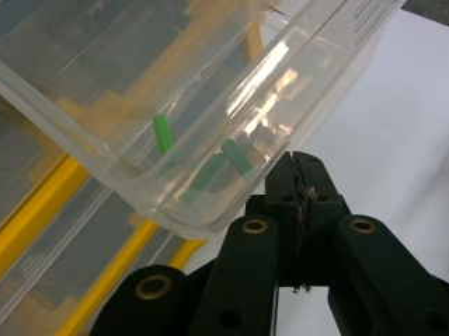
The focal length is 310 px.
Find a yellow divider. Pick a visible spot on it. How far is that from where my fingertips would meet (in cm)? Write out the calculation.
Where the fingertips would meet: at (288, 188), depth: about 11.4 cm
Yellow divider: at (3, 248), depth: about 13.5 cm
Forward = object depth - fingertip depth = 13.5 - 11.4 = 2.1 cm
Right of the fingertips: about -12.5 cm
Down from the fingertips: about 2.8 cm
Distance = sqrt(forward^2 + right^2 + down^2) = sqrt(2.1^2 + (-12.5)^2 + 2.8^2) = 13.0 cm
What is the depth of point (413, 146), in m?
0.361
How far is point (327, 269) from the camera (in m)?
0.084
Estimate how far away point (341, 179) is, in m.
0.354
